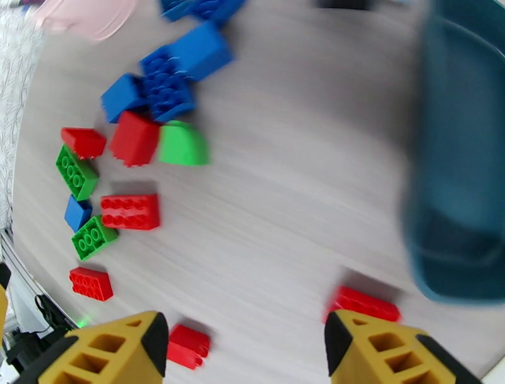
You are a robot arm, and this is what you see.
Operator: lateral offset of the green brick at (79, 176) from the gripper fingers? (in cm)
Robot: 18.7 centimeters to the left.
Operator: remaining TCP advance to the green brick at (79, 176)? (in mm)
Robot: 168 millimeters.
